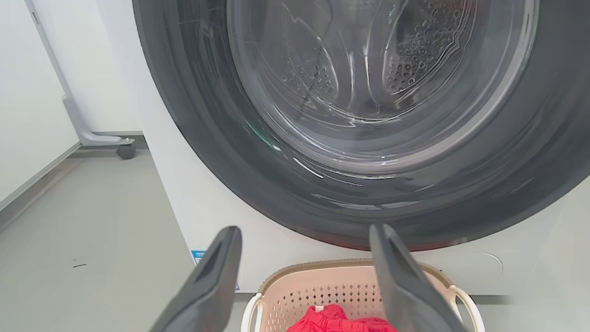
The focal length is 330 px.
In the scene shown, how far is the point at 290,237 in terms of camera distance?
490mm

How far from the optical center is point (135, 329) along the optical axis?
0.488 metres

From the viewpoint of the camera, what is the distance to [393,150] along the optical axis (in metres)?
0.407

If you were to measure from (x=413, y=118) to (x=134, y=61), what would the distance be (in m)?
0.342

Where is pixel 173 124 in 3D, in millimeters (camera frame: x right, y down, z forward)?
(-159, -53, 444)

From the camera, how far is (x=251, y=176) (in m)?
0.423

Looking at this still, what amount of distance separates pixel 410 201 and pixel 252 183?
0.195 metres

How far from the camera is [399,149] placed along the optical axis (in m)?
0.405

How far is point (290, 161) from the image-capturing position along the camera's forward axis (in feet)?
1.347

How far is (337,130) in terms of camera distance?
1.423ft

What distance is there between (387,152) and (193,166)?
26.8 cm

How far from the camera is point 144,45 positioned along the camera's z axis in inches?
14.85

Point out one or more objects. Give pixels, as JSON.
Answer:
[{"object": "door", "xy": [580, 108]}]

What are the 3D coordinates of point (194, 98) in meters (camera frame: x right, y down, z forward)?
(-0.117, -0.079, 0.401)
